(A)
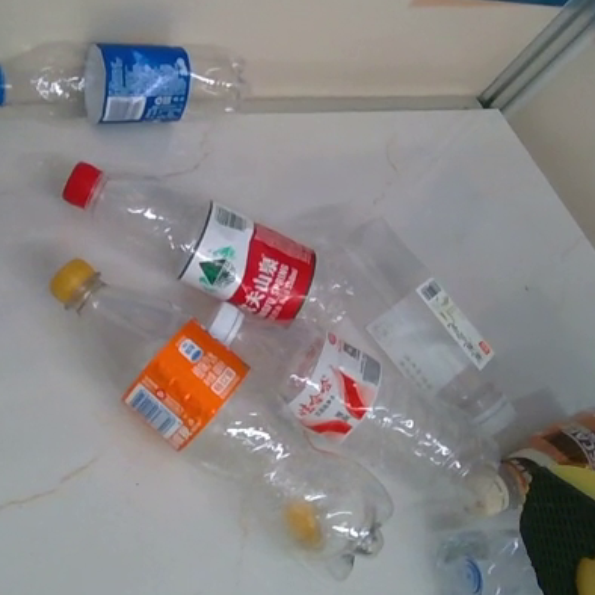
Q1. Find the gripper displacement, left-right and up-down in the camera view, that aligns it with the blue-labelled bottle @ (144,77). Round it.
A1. 7 centimetres to the left, 1 centimetre up

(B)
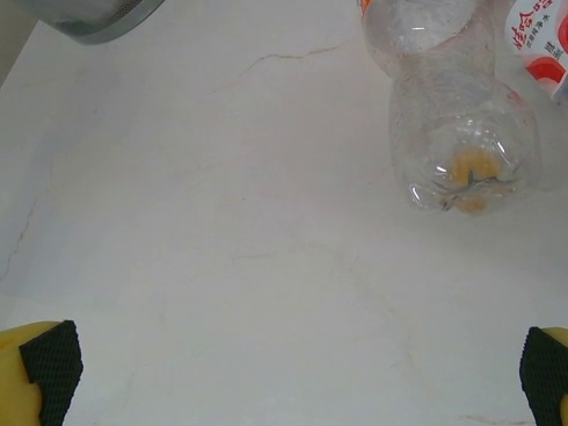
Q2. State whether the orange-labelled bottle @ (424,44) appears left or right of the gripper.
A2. right

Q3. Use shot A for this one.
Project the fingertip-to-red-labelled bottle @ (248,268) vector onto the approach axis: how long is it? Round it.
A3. ~32 centimetres

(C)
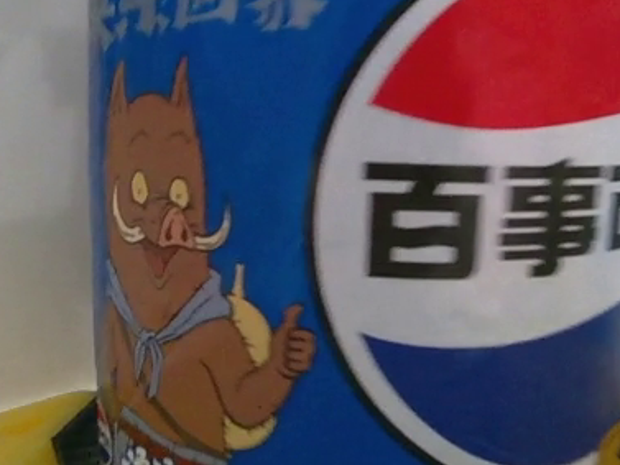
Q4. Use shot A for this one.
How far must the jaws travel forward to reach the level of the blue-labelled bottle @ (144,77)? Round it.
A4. ~44 centimetres

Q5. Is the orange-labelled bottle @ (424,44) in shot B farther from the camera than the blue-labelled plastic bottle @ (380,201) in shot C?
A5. yep

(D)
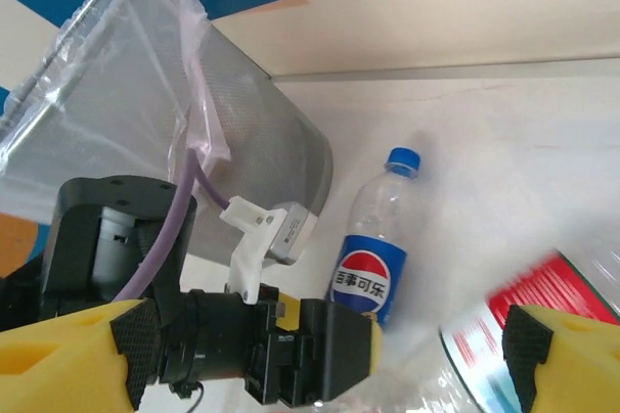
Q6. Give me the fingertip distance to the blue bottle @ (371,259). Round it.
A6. ~24 centimetres

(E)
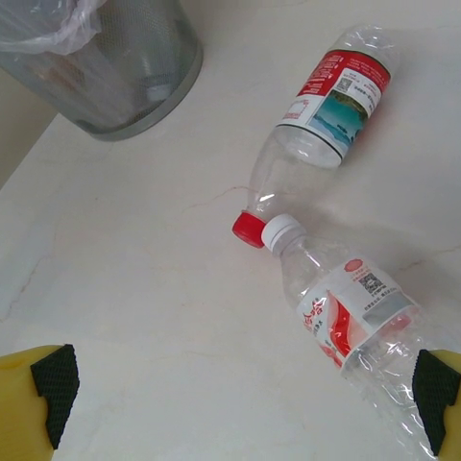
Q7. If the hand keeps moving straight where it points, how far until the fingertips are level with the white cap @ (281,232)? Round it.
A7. ~19 centimetres

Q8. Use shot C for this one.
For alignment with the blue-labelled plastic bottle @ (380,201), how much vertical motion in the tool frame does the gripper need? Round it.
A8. 5 centimetres up

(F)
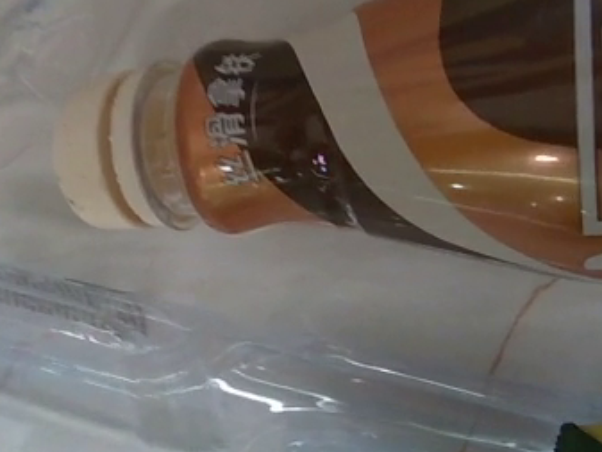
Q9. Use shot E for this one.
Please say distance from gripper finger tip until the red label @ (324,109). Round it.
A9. ~27 centimetres

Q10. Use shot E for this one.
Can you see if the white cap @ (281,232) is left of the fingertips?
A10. nope

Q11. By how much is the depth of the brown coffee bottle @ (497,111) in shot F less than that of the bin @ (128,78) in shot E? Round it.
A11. 34 centimetres

